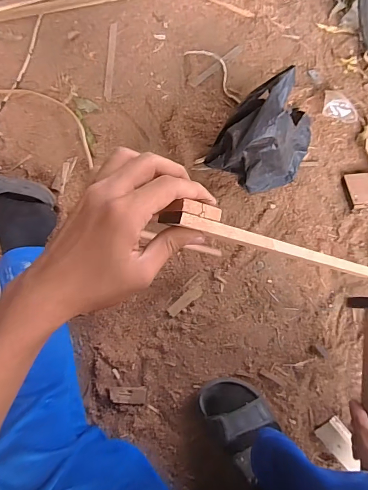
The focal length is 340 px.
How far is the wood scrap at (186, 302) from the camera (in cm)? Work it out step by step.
Opposite edges: (168, 314), (201, 287)
Physical size: about 8.5 cm
Apparent size = sqrt((201 - 168)^2 + (314 - 287)^2) = 43 px
Distance from the camera = focal length * physical size / apparent size = 340 * 8.5 / 43 = 67.2 cm
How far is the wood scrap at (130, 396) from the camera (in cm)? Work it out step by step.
Opposite edges: (109, 396), (146, 396)
Physical size: about 7.0 cm
Apparent size = 146 - 109 = 37 px
Distance from the camera = focal length * physical size / apparent size = 340 * 7.0 / 37 = 64.3 cm
